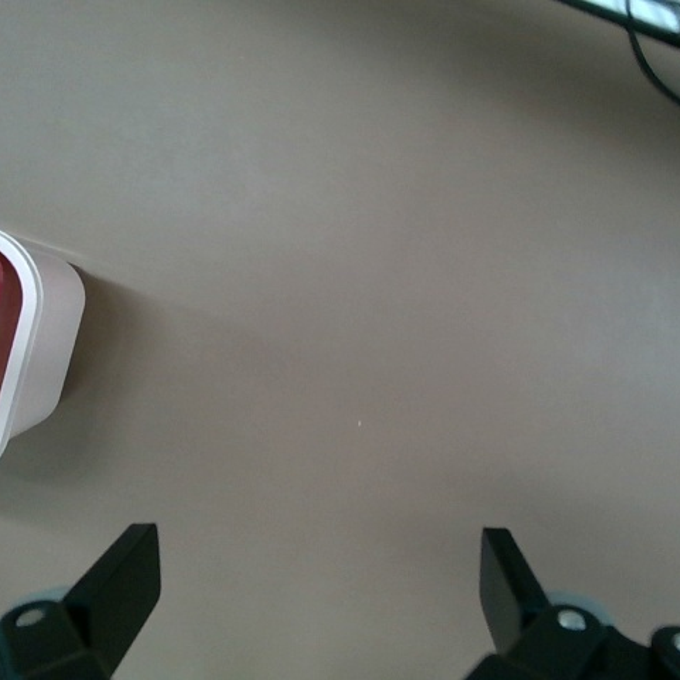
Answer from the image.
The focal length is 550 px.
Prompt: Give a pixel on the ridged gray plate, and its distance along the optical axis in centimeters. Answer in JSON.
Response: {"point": null, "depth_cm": null}

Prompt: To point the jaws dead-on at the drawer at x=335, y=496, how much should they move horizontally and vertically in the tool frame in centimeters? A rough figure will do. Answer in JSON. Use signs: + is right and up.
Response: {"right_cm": null, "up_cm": null}

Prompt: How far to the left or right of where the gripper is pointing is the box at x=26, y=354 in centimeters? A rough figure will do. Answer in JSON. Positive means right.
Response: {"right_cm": -28}

